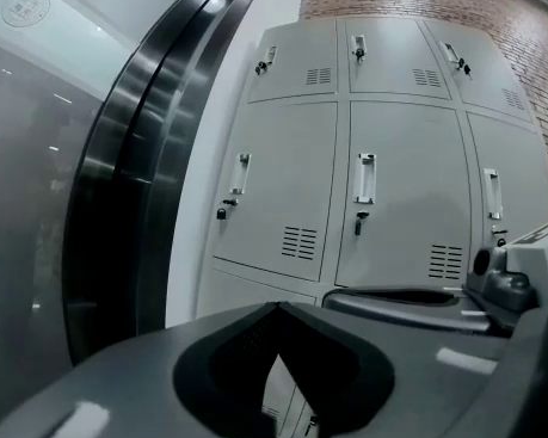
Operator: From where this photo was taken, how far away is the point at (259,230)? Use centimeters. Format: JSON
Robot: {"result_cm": 39.5}
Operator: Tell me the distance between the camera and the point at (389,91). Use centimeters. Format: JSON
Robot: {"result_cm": 33.3}
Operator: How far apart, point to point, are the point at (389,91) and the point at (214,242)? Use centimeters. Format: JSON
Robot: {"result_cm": 56.9}
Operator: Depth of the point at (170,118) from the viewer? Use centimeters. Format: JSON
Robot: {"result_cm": 31.6}
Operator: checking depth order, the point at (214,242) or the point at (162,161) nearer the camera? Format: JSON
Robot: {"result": "point at (162,161)"}
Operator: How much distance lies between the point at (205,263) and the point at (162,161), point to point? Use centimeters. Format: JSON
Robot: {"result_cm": 26.0}
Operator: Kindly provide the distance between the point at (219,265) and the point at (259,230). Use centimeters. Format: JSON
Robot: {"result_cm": 13.6}
